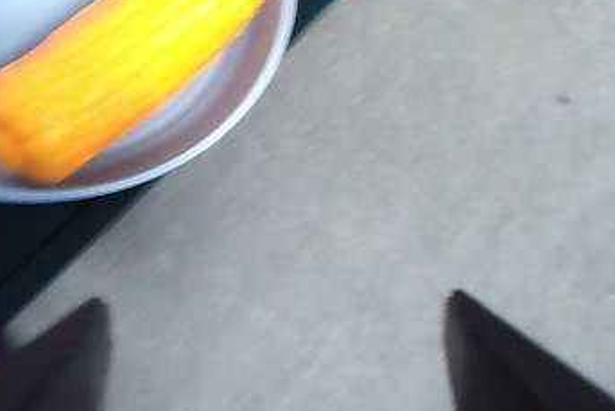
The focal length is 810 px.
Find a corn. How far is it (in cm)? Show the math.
Pixel: (126, 54)
Edge pixels: (94, 2), (167, 100)
Size in pixels = √((167 − 94)² + (100 − 2)²) = 122 px
True size ≈ 4.6 cm
Depth = focal length × true size / size in pixels = 810 × 4.6 / 122 = 30.5 cm
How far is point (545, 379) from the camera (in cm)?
9.2
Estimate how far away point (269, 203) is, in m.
0.34
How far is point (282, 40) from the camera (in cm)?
32.7
